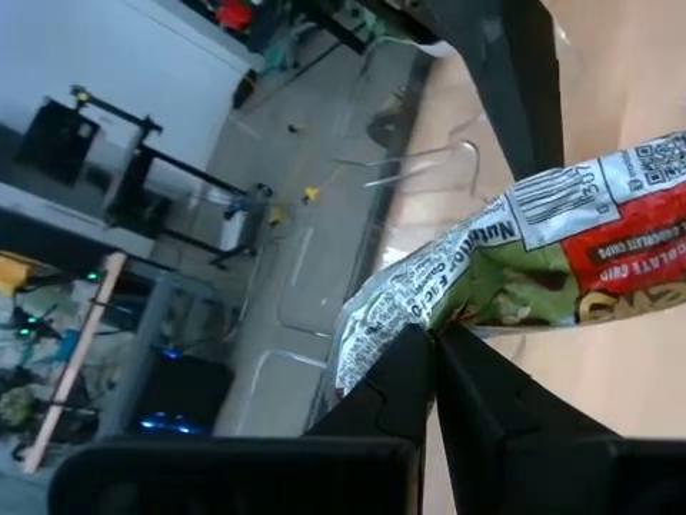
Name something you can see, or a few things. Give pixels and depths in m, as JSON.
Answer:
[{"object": "red-green granola bar", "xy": [580, 265], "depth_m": 0.100}]

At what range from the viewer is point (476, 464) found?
0.212ft

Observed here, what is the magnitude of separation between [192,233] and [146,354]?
1.667 metres

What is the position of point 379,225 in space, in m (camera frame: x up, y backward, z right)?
(0.042, -0.599, 0.048)

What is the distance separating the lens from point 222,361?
3.131m

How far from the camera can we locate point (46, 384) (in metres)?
3.145

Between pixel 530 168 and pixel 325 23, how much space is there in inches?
130.92

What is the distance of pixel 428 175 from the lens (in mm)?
557

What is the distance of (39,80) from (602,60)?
475.6 centimetres

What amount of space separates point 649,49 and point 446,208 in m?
0.229

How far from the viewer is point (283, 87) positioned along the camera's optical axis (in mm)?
4572

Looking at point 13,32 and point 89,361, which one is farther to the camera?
point 13,32

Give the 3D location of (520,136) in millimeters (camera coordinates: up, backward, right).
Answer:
(29, -107, 42)

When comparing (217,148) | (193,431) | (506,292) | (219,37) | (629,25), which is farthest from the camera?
(217,148)

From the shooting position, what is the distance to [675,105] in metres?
0.335

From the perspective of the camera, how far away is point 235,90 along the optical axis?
492.3cm

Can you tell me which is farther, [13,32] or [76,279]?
[13,32]

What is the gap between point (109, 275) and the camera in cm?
301.9
